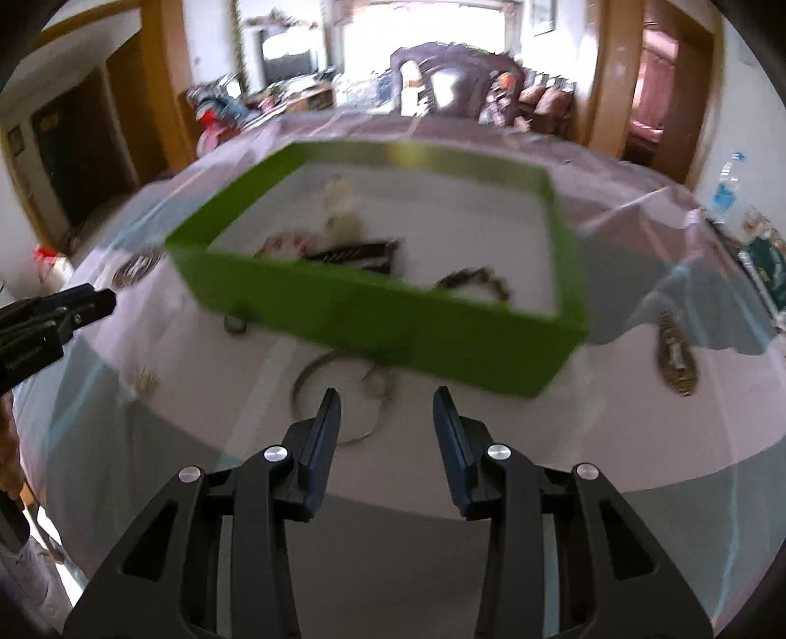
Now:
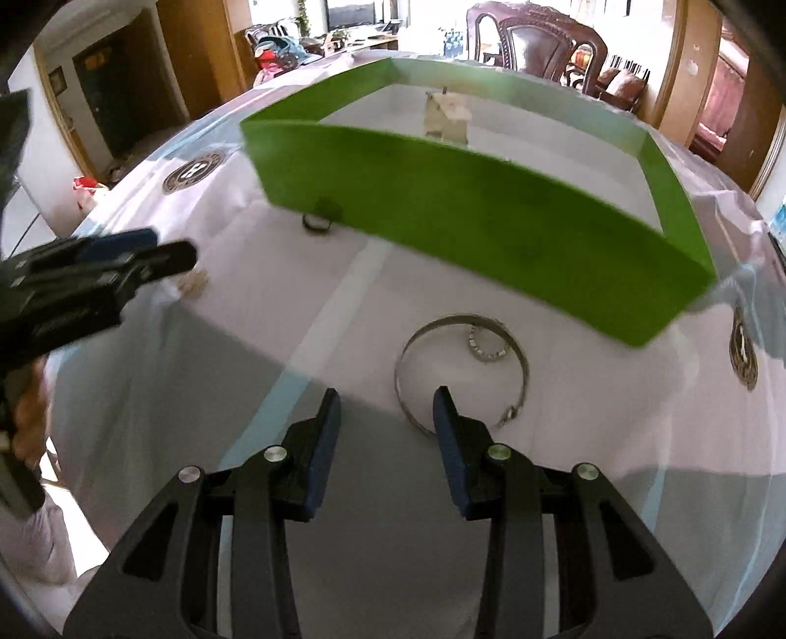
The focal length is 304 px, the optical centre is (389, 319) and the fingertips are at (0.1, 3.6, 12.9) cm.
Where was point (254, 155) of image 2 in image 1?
[177, 269]
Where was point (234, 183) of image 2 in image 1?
[169, 287]
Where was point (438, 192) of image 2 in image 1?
[327, 294]
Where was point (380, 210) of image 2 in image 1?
[284, 310]
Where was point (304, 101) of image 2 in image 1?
[217, 210]
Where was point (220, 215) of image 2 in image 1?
[161, 319]
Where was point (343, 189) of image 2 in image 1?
[253, 293]
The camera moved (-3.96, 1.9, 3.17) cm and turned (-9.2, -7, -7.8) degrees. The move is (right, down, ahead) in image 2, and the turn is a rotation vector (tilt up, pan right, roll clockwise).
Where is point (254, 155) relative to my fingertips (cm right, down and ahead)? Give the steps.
In image 1: (177, 269)
Lens distortion: too large to triangulate
Depth ≈ 16.7 cm
Right of the camera ≈ -9.0 cm
Down from the camera ≈ -11.0 cm
Offset = (right, down, depth) − fingertips = (-9.0, -11.0, 16.7) − (0.1, 3.6, 12.9) = (-9.1, -14.6, 3.8) cm
Would the fingertips close on that exact spot? no
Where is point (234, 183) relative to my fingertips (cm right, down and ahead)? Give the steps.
In image 1: (169, 287)
Lens distortion: too large to triangulate
Depth ≈ 21.2 cm
Right of the camera ≈ -13.0 cm
Down from the camera ≈ -11.4 cm
Offset = (right, down, depth) − fingertips = (-13.0, -11.4, 21.2) − (0.1, 3.6, 12.9) = (-13.1, -15.0, 8.3) cm
Would the fingertips close on that exact spot? no
